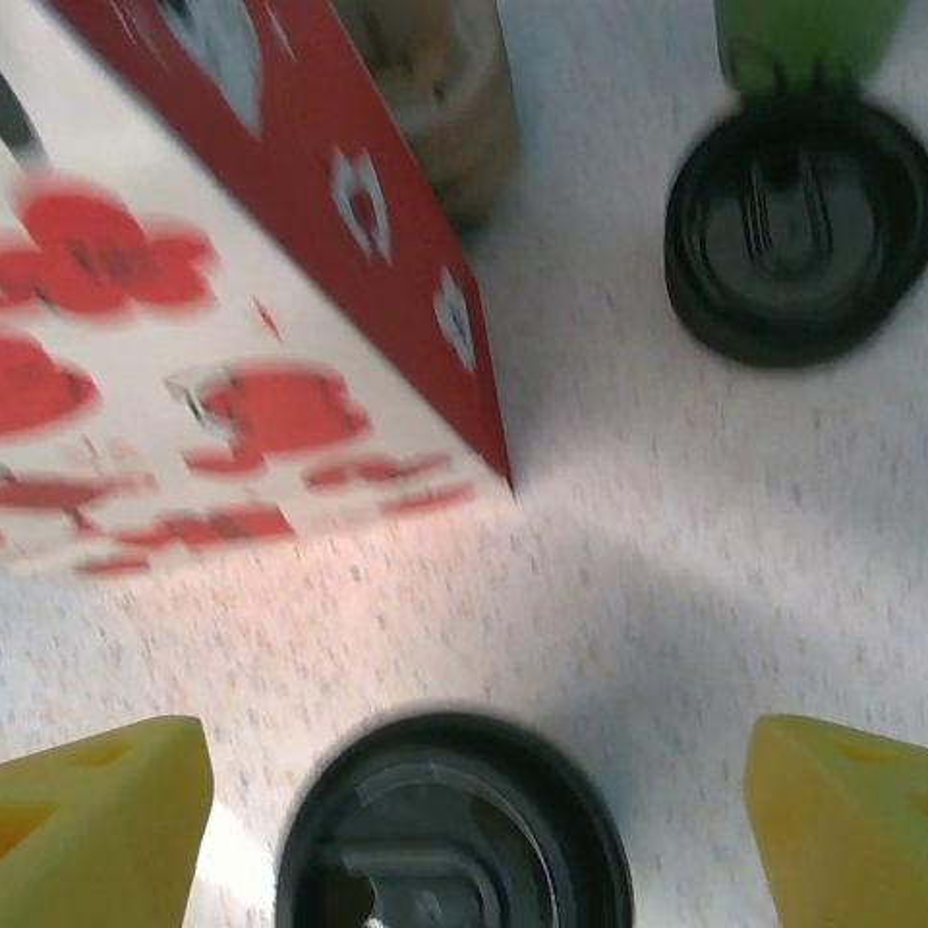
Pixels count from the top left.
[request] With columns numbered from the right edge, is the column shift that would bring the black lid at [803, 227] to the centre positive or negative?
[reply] positive
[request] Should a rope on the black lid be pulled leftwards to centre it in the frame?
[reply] yes
